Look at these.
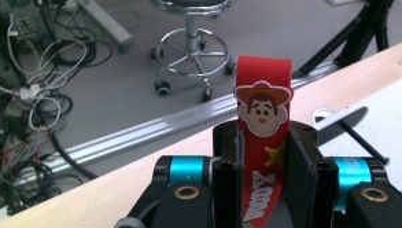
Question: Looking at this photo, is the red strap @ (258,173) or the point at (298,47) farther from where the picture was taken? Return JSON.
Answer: {"estimate": "point at (298,47)"}

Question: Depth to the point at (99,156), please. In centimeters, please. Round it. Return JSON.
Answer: {"estimate_cm": 112}

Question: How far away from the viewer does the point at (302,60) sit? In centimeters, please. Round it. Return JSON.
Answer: {"estimate_cm": 154}

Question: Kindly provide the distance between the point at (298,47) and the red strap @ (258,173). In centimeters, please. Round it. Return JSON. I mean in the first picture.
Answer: {"estimate_cm": 166}

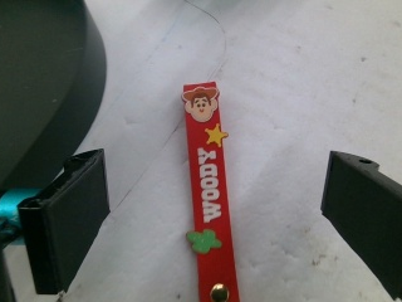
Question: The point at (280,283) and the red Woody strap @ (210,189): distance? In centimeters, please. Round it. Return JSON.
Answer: {"estimate_cm": 5}

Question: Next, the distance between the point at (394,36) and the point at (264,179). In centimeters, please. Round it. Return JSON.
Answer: {"estimate_cm": 11}

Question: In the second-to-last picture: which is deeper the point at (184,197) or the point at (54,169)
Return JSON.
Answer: {"estimate": "point at (54,169)"}

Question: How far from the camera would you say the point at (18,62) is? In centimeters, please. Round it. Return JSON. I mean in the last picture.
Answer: {"estimate_cm": 15}

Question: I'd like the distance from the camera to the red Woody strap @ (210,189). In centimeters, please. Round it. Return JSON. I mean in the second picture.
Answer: {"estimate_cm": 12}

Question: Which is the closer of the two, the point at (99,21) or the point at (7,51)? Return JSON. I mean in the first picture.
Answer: {"estimate": "point at (7,51)"}

